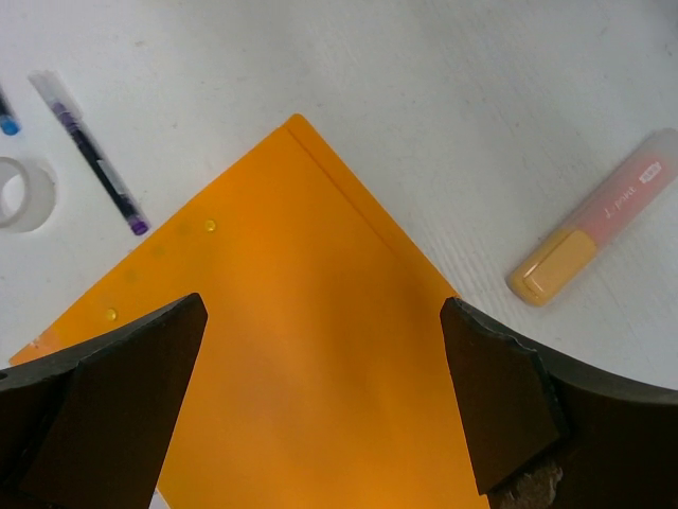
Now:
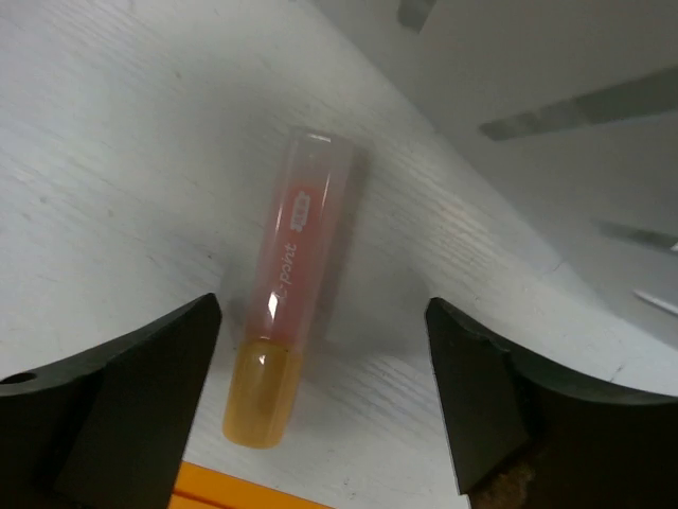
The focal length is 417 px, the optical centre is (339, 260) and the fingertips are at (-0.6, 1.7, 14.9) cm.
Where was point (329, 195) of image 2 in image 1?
[667, 173]
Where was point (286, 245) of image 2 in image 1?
[630, 187]
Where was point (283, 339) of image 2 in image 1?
[596, 238]
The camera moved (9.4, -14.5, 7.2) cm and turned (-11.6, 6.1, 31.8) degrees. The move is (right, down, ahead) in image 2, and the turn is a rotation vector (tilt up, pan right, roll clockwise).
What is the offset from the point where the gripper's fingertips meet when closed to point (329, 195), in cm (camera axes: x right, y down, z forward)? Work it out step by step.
In image 1: (667, 173)
Lens distortion: small
Corrected for the turn = (667, 173) rotated by (11.6, -6.1, -31.8) degrees = (513, -66)
Disparity in y = -66 - 195 = -261 px
Pixels from centre = -66 - 260 = -326 px
Depth = (focal length * move down - pixels from centre * move ahead) / disparity = (417 * (-14.5) - (-326) * 7.2) / (-261) = (-6046.5 - (-2347.2)) / (-261) = -3699.3 / (-261) = 14.2 cm
Right of the camera = (x - centre x) * depth / focal length = (329 - 339) * 14.2 / 417 = -0.3 cm
Down from the camera = (y - centre y) * depth / focal length = (195 - 260) * 14.2 / 417 = -2.2 cm
Offset = (right, down, depth) - fingertips = (-0.3, -2.2, 14.2) - (-0.6, 1.7, 14.9) = (0.3, -3.9, -0.7) cm
Between the fingers? no
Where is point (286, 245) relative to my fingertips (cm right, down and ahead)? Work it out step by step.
In image 1: (630, 187)
Lens distortion: small
Corrected for the turn = (630, 187) rotated by (11.6, -6.1, -31.8) degrees = (488, -32)
Disparity in y = -32 - 245 = -277 px
Pixels from centre = -32 - 260 = -292 px
Depth = (focal length * move down - pixels from centre * move ahead) / disparity = (417 * (-14.5) - (-292) * 7.2) / (-277) = (-6046.5 - (-2102.4)) / (-277) = -3944.1 / (-277) = 14.2 cm
Right of the camera = (x - centre x) * depth / focal length = (286 - 339) * 14.2 / 417 = -1.8 cm
Down from the camera = (y - centre y) * depth / focal length = (245 - 260) * 14.2 / 417 = -0.5 cm
Offset = (right, down, depth) - fingertips = (-1.8, -0.5, 14.2) - (-0.6, 1.7, 14.9) = (-1.2, -2.2, -0.7) cm
Between the fingers? no
